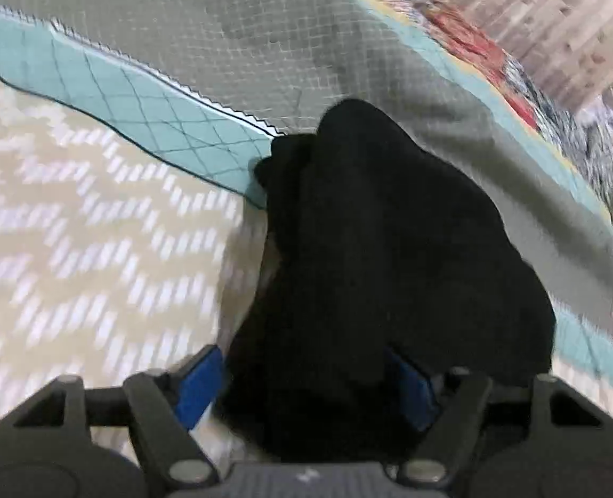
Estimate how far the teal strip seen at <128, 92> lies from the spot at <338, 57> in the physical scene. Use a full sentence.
The vector from the spot at <338, 57> to the teal strip seen at <128, 92> has a length of 26.4 cm.
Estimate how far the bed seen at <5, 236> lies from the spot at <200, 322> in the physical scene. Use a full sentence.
The vector from the spot at <200, 322> to the bed seen at <5, 236> has a length of 10.3 cm.
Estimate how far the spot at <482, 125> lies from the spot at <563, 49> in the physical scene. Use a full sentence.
The vector from the spot at <563, 49> to the spot at <482, 125> has a length of 100.8 cm.
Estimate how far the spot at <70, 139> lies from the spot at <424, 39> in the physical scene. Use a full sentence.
The vector from the spot at <424, 39> to the spot at <70, 139> has a length of 46.4 cm.
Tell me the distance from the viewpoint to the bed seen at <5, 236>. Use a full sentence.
Seen from the camera, the bed seen at <5, 236> lies at a depth of 14.4 cm.
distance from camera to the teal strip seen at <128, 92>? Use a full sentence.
The teal strip seen at <128, 92> appears at a camera distance of 25.2 cm.
